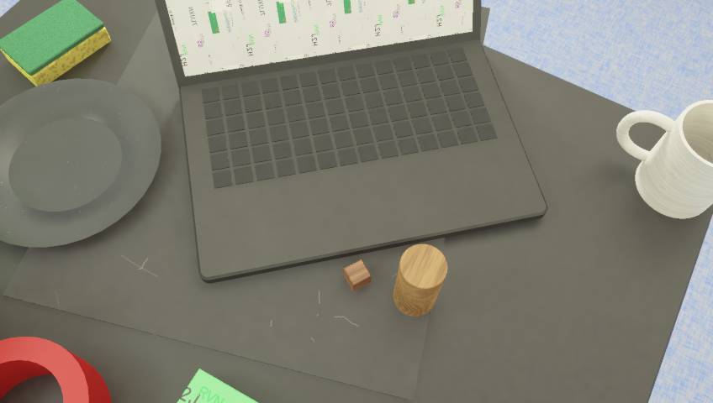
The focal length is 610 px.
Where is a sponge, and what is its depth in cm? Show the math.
Pixel: (55, 41)
Edge pixels: (16, 67), (92, 14)
Span in pixels = √((92 − 16)² + (67 − 14)²) = 93 px
Real span ≈ 9.0 cm
Distance from the camera = focal length × real span ÷ span in pixels = 610 × 9.0 ÷ 93 = 59.0 cm
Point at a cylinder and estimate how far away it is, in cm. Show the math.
Pixel: (419, 280)
Edge pixels: (398, 273), (440, 287)
Span in pixels = √((440 − 398)² + (287 − 273)²) = 44 px
Real span ≈ 3.2 cm
Distance from the camera = focal length × real span ÷ span in pixels = 610 × 3.2 ÷ 44 = 44.4 cm
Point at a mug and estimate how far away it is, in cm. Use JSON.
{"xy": [673, 161], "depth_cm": 50.5}
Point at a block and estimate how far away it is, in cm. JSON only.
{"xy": [356, 274], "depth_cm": 50.1}
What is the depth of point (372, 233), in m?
0.523
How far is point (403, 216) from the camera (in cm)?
53.2
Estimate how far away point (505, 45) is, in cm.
152.8
